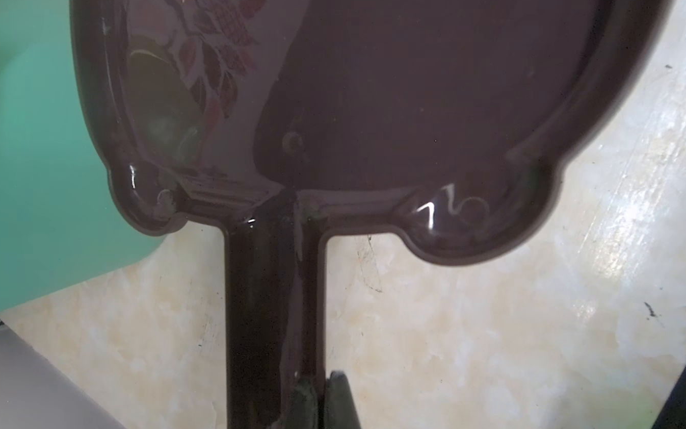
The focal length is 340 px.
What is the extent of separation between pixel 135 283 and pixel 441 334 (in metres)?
0.30

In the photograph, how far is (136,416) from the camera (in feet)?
1.18

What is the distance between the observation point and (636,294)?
0.672 ft

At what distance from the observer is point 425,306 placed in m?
0.24

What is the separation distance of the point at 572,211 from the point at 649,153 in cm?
4.4

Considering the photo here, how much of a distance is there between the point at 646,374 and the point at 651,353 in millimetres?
12

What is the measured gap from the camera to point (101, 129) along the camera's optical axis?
0.337ft

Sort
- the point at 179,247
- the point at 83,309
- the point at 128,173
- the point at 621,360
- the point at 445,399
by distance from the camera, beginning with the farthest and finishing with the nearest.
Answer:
the point at 83,309 > the point at 179,247 > the point at 445,399 > the point at 621,360 > the point at 128,173

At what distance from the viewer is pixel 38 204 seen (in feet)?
0.57

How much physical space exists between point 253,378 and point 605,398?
0.22 m

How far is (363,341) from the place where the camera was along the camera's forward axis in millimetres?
262

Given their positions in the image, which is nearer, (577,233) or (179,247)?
(577,233)

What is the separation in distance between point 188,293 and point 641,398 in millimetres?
332

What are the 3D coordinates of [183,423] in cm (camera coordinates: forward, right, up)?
(33.6, -16.2, -19.5)

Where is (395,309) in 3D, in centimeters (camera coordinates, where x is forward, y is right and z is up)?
(25.0, 3.6, -6.3)

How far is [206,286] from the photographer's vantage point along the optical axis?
0.31 metres

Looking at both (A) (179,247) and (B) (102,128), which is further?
(A) (179,247)

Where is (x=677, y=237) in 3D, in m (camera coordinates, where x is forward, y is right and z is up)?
(0.196, 0.175, -0.011)

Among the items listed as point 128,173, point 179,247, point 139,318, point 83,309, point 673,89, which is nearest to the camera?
point 128,173

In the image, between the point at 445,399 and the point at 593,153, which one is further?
the point at 445,399

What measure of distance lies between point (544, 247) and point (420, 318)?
0.09 meters

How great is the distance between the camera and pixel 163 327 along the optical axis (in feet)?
1.08

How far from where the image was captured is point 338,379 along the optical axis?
0.294ft
